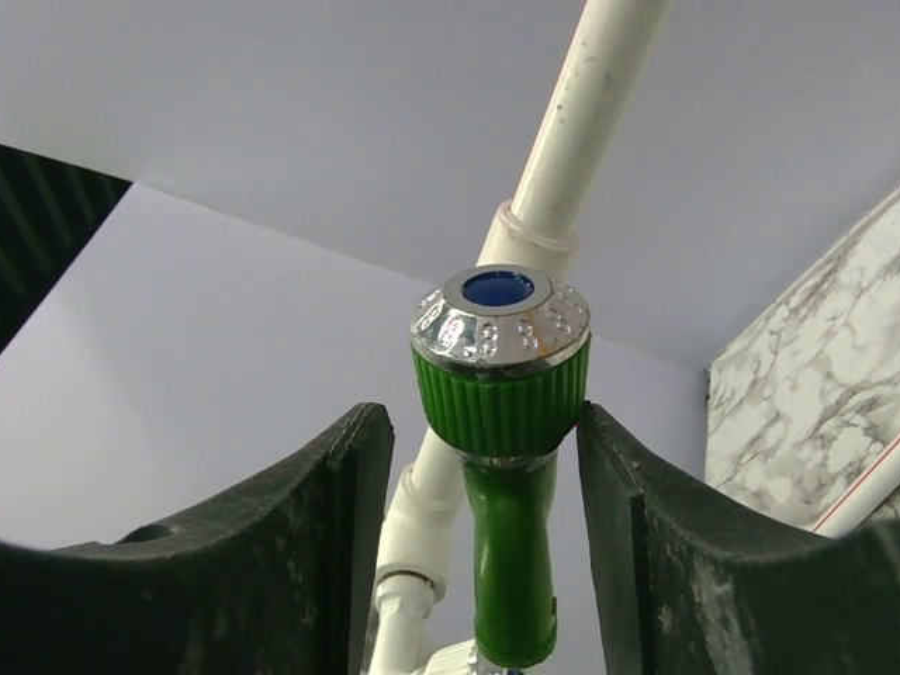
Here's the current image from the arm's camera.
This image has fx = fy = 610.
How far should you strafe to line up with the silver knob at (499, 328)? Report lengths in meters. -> right by 0.004 m
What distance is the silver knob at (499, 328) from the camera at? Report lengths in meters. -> 0.117 m
